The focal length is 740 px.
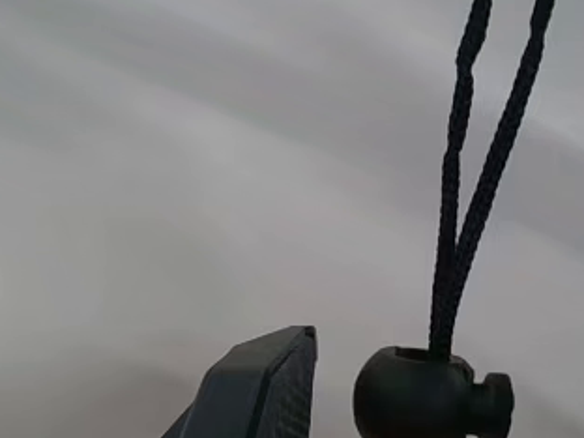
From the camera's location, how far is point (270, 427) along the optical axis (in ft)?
0.263

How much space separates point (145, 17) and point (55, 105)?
5.9 centimetres

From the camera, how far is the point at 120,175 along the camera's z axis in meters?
0.182

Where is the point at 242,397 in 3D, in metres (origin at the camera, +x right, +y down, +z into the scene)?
(-0.005, 0.019, 0.078)

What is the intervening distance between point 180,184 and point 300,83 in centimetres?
7.6

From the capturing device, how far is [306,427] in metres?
0.106

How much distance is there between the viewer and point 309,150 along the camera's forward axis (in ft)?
0.729

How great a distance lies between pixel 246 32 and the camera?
257 millimetres

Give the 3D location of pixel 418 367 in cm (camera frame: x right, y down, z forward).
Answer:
(1.7, 2.0, 9.7)

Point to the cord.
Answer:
(496, 169)

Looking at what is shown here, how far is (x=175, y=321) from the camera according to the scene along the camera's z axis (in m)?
0.154

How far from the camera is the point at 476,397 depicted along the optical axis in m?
0.094

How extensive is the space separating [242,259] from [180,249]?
0.015 m

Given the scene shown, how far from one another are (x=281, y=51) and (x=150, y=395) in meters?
0.151

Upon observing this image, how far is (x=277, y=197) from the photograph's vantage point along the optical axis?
19.9 cm
